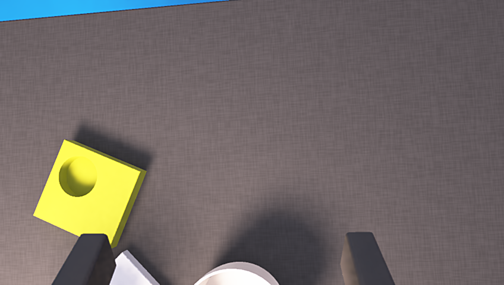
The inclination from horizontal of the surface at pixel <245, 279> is 0 degrees.
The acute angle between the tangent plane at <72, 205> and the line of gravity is 90 degrees.
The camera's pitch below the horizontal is 82 degrees.
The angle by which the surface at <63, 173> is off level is 90 degrees.
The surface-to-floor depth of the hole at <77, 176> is 1.2 cm.
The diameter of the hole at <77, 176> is 3.5 cm.
